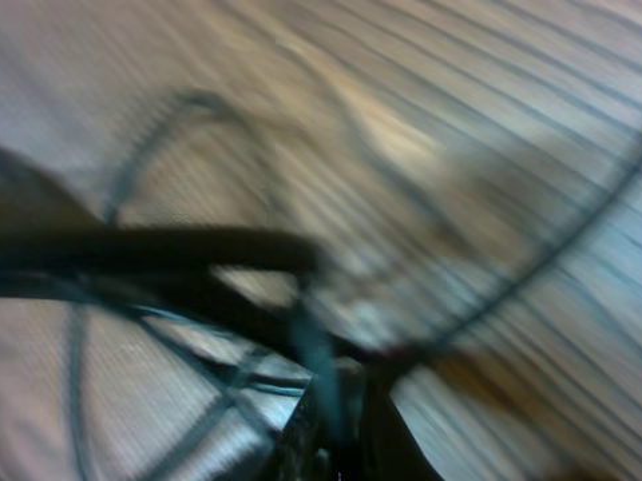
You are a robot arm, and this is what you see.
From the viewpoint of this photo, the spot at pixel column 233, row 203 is 14.2 cm away.
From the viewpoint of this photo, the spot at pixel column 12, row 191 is 18.5 cm away.
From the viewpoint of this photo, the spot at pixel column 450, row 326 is 11.4 cm away.
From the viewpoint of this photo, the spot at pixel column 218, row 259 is 14.4 cm away.
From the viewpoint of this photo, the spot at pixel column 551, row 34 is 10.4 cm away.
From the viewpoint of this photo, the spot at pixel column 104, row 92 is 16.5 cm away.
